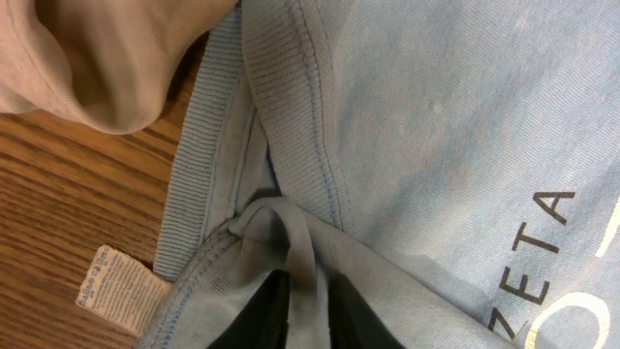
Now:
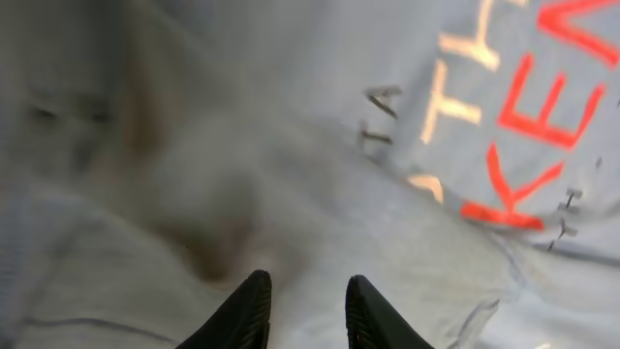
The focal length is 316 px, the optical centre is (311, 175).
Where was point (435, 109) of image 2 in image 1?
[613, 220]
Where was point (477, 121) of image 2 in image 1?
out of view
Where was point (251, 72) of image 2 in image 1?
[421, 160]
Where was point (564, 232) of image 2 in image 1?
out of view
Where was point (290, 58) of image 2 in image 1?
[461, 151]
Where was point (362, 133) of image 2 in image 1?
[522, 234]
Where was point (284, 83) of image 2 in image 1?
[450, 175]
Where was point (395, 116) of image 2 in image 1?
[562, 222]
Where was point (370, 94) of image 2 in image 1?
[538, 195]
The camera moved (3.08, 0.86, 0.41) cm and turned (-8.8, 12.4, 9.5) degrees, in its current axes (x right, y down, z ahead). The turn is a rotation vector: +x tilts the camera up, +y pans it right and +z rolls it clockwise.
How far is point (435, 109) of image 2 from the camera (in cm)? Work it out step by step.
Same point in image 1: (613, 220)
Lens distortion: small
Corrected for the turn = (613, 220) rotated by (8.8, -12.4, -9.5) degrees = (503, 131)
Disparity in x = 503 - 435 = 68 px
Pixels from centre = 503 - 311 = 192 px
Depth = (focal length × move right - pixels from centre × move ahead) / disparity = (316 × 3.08 - 192 × 0.41) / 68 = (973.28 - 78.72) / 68 = 894.56 / 68 = 13.2 cm
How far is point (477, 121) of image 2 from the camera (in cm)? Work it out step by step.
Same point in image 1: out of view, so can't triangulate
Depth ≈ 13.7 cm
